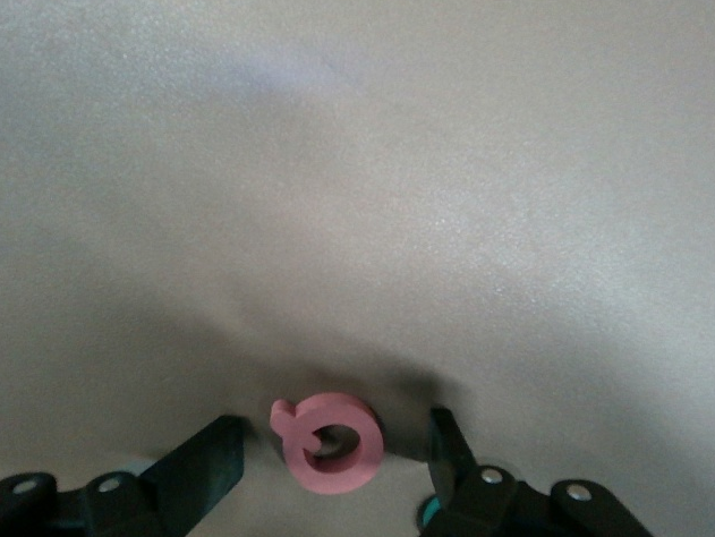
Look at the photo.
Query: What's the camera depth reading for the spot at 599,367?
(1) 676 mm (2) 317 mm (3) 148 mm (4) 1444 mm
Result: (3)
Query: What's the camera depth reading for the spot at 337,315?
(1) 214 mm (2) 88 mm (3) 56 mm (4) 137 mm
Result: (4)
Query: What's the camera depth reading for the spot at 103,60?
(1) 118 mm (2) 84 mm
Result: (1)
